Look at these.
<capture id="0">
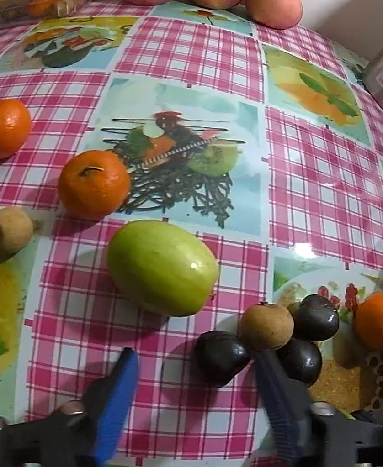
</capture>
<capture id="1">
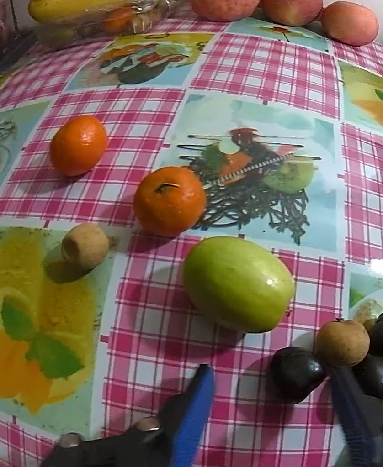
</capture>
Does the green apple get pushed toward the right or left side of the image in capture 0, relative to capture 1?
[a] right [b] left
[b]
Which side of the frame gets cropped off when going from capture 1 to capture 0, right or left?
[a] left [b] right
[a]
